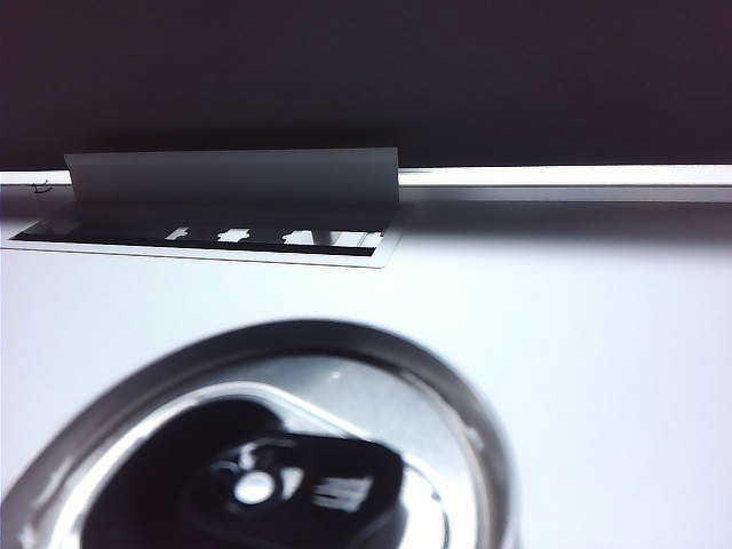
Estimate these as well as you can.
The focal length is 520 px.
Prompt: Would point x=471, y=461 be more than 17 cm from the camera in this shot?
Response: Yes.

Prompt: I'd like to know the distance between point x=156, y=351 and point x=329, y=366. (Unit: cm) No need to be exact.
Response: 11

Prompt: From where this photo was taken, how far away is point x=156, y=351? (Unit: cm) No need to be exact.
Response: 32

Prompt: Roughly how much farther back than point x=471, y=525 is point x=329, y=366? (Unit: cm) No need to be exact.
Response: 9

Prompt: Point x=151, y=261 and point x=677, y=448: which is further from the camera?
Response: point x=151, y=261

Prompt: Work out how far point x=471, y=525 is from point x=151, y=261. (Unit: cm) No need to be exact.
Response: 33

Prompt: Please report the distance between the lens and point x=4, y=402. (Unit: cm) No need to be exact.
Response: 29

